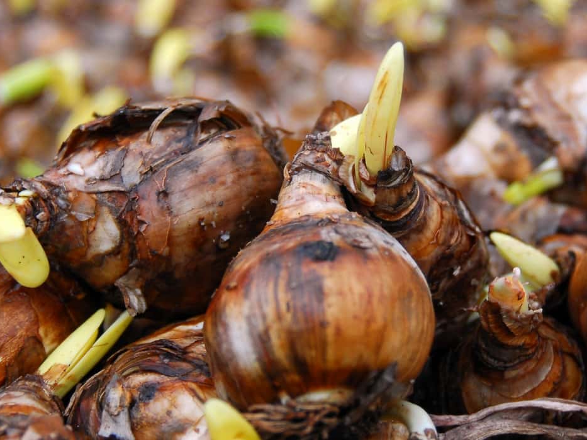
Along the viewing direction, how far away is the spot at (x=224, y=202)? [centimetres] 22.9 centimetres.
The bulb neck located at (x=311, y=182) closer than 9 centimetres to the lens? No
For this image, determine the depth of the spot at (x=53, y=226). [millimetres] I'd say 221 millimetres.
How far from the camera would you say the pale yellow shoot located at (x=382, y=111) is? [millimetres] Approximately 209 millimetres.
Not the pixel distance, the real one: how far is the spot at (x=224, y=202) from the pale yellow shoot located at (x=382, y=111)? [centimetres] Approximately 4.1 centimetres.
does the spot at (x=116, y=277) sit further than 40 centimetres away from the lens No
